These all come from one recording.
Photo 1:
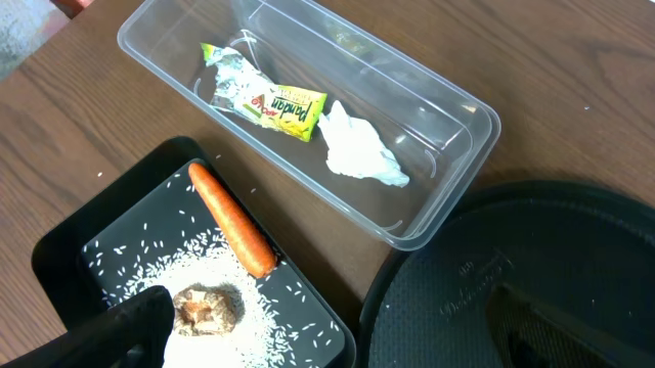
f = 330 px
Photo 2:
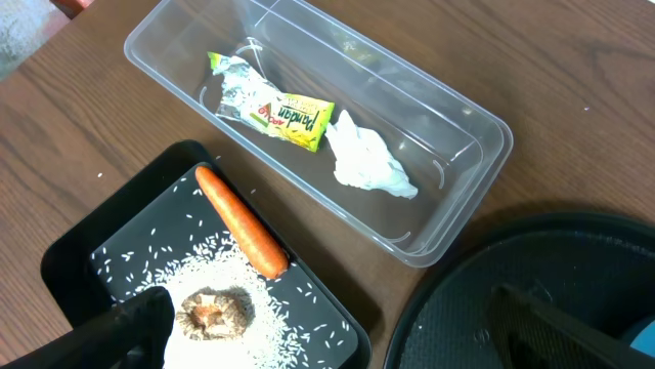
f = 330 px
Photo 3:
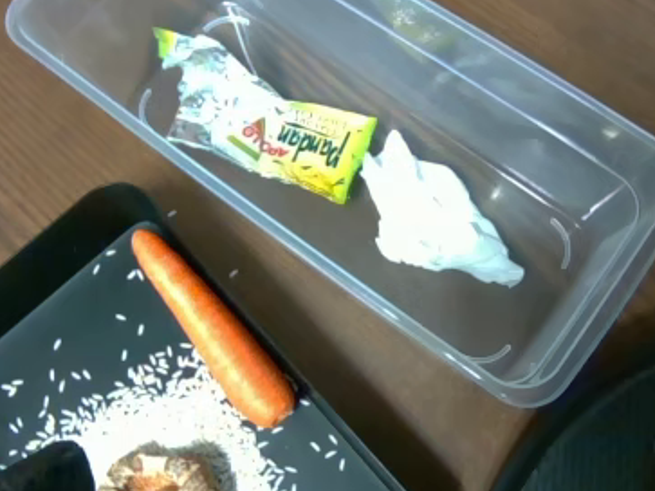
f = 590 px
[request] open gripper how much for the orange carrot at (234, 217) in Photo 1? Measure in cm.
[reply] 2.6 centimetres
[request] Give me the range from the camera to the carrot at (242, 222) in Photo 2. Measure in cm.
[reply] 32.2 centimetres
